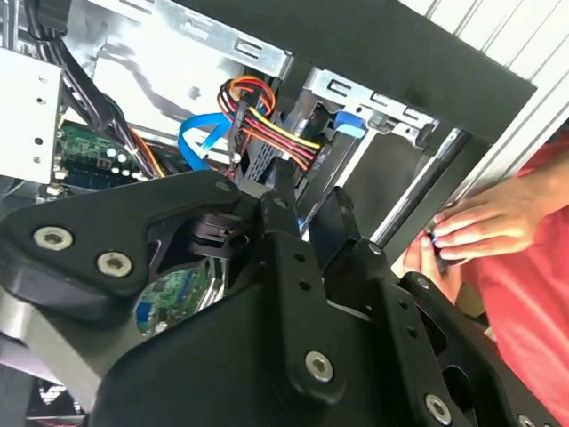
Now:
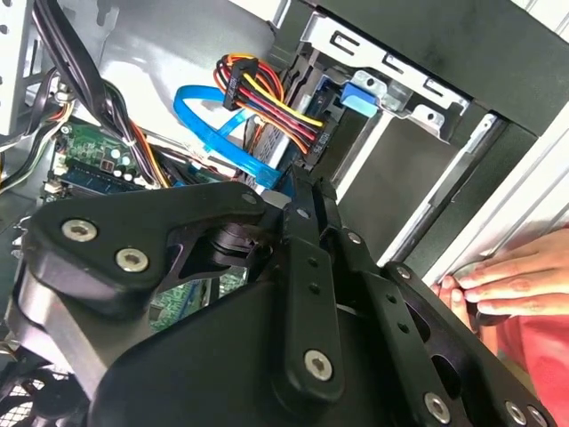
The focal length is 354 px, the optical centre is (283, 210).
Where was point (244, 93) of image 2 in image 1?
[248, 122]
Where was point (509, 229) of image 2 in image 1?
[470, 182]
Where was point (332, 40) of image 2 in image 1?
[328, 86]
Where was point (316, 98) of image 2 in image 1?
[311, 121]
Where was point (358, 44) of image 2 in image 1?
[350, 88]
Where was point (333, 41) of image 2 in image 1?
[330, 87]
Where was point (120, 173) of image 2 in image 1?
[118, 170]
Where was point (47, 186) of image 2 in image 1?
[49, 189]
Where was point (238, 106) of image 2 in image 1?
[244, 132]
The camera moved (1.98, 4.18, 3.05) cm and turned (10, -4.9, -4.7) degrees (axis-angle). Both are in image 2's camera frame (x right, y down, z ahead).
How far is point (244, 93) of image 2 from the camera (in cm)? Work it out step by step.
Same point in image 1: (248, 122)
Lens distortion: small
Without the rotation = (248, 122) rotated by (-10, 4.9, 4.7) degrees = (284, 184)
Disparity in y = 184 - 93 = 91 px
Pixels from centre = 184 - 210 = -26 px
Depth = (focal length * move down - pixels from centre * move ahead) / disparity = (354 * 4.18 - (-26) * 3.05) / 91 = (1479.72 - (-79.3)) / 91 = 1559.02 / 91 = 17.1 cm
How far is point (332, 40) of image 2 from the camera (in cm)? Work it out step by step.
Same point in image 1: (328, 86)
Lens distortion: small
Without the rotation = (328, 86) rotated by (-10, 4.9, 4.7) degrees = (364, 156)
Disparity in y = 156 - 40 = 116 px
Pixels from centre = 156 - 210 = -54 px
Depth = (focal length * move down - pixels from centre * move ahead) / disparity = (354 * 4.18 - (-54) * 3.05) / 116 = (1479.72 - (-164.7)) / 116 = 1644.42 / 116 = 14.2 cm
